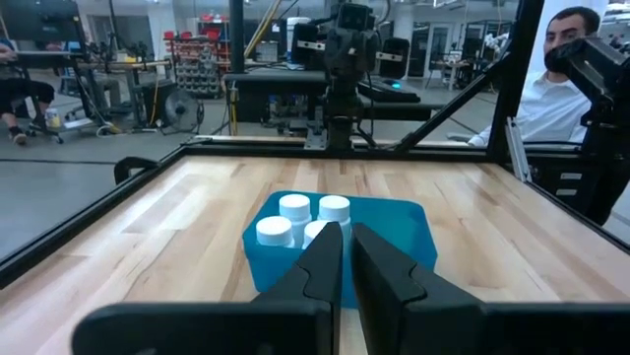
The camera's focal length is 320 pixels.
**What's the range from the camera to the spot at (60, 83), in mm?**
3589 mm

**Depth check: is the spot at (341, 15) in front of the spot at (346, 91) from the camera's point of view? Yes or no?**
yes

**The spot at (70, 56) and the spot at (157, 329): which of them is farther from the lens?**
the spot at (70, 56)

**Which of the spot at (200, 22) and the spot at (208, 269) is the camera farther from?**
the spot at (200, 22)

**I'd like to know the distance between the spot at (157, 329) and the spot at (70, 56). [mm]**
4363 mm

